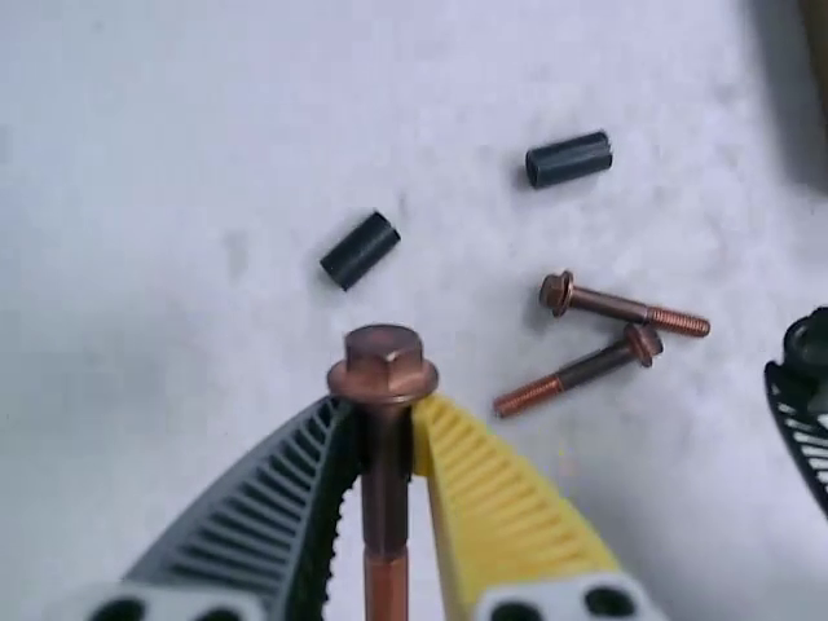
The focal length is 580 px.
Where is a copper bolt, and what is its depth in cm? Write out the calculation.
Pixel: (639, 346)
Endpoints: (512, 391), (659, 337)
Span in the image = √((659 - 512)² + (391 - 337)²) = 157 px
Physical span ≈ 6.4 cm
Distance = focal length × physical span / span in the image = 580 × 6.4 / 157 = 23.6 cm
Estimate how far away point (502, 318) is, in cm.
25.8
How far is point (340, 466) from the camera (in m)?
0.107
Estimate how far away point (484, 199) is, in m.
0.261
